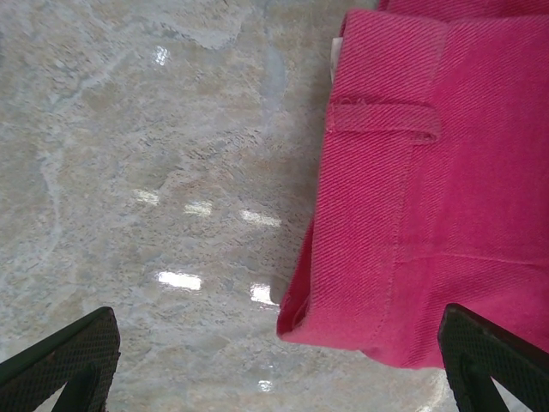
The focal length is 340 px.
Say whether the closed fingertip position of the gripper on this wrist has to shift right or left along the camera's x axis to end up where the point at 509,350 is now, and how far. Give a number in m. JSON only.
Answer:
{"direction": "right", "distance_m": 0.046}

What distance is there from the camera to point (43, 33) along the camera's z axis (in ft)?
0.42

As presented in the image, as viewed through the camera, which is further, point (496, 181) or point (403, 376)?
point (403, 376)

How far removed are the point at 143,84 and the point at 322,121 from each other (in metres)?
0.08

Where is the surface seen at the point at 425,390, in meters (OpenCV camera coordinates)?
(0.101, 0.121, 0.221)

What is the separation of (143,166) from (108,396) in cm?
13.9

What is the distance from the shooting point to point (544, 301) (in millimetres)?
175

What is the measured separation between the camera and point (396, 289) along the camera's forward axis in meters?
0.15

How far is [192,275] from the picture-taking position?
171mm

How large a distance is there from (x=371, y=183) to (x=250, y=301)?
0.299 ft

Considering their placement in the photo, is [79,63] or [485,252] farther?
[485,252]

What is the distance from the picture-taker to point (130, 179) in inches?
5.95

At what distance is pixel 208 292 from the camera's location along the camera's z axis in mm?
176

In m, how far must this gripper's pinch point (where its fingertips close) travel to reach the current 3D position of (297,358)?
0.12

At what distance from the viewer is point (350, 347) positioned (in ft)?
0.50

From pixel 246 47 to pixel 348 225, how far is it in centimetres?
8.4

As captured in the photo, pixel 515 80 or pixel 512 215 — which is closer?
pixel 515 80

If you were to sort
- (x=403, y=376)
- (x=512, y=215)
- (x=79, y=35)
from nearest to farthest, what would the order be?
(x=79, y=35)
(x=512, y=215)
(x=403, y=376)

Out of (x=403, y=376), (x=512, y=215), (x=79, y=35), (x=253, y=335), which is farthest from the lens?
(x=403, y=376)

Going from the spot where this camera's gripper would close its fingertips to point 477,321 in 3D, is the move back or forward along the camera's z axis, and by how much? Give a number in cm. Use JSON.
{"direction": "back", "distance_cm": 1.7}

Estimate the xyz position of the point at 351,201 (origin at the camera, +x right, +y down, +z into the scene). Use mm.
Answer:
(32, -3, 138)

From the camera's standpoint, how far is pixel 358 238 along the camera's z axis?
0.458 feet

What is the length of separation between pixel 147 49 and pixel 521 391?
15.6cm

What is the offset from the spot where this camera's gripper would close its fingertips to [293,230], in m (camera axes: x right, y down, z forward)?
(0.009, -0.022, 0.074)

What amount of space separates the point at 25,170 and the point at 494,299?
0.23m

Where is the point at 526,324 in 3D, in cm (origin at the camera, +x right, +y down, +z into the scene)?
(13.6, 6.2, 17.9)

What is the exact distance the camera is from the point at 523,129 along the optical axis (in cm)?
14.2
